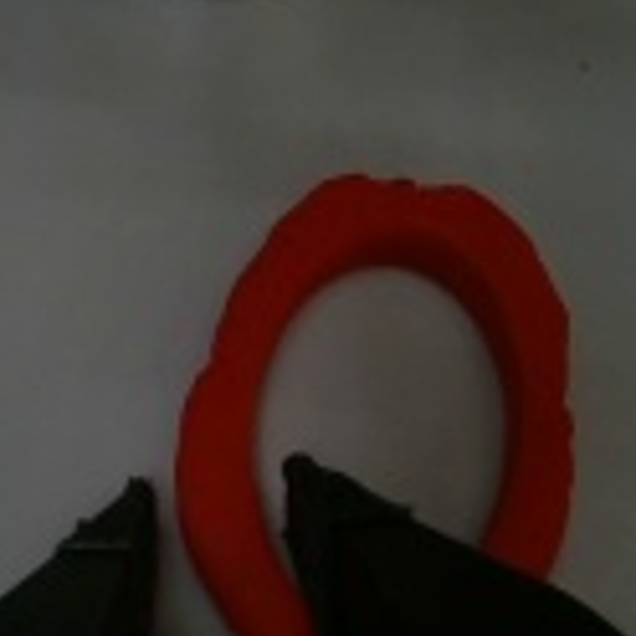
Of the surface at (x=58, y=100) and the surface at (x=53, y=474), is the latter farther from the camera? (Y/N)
N
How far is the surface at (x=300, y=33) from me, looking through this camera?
Roughly 18.1 cm
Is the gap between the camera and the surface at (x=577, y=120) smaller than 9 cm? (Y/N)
N
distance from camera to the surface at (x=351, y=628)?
Roughly 11.4 cm
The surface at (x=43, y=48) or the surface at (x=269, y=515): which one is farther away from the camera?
The surface at (x=43, y=48)
